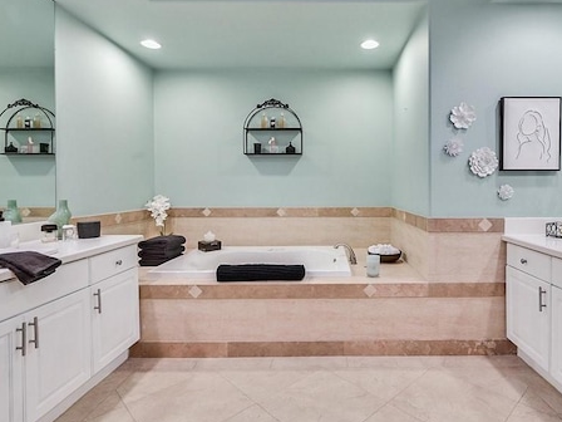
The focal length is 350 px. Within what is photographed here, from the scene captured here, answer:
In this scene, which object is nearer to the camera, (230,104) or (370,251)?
(370,251)

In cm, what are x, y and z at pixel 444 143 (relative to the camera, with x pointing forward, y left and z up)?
(232, -118, 48)

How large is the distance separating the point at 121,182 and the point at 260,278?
1.64 meters

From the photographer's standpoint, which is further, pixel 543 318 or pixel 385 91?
pixel 385 91

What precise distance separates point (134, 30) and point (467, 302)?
3.32 m

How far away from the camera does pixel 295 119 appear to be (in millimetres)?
3630

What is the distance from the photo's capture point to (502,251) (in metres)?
2.32

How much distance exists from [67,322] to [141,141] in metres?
2.05

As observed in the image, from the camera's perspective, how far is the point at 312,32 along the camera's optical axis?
2.71m

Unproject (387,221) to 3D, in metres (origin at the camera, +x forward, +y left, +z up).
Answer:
(3.56, -1.14, -0.11)

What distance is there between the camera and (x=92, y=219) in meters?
2.94

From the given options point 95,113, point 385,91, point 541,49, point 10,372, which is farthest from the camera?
point 385,91

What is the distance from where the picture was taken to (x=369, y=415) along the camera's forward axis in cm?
188

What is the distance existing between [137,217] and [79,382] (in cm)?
170

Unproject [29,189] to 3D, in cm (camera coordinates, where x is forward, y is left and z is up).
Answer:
(247, 159, 15)

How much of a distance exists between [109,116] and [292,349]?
2.43 meters

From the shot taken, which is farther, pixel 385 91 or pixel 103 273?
pixel 385 91

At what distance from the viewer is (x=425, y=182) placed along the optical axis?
243cm

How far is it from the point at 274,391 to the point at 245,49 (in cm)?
275

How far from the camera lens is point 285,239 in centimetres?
369

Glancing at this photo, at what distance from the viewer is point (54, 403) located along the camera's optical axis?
1.92 m

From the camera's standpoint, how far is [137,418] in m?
2.04

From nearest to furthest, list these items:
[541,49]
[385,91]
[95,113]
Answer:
[541,49] < [95,113] < [385,91]
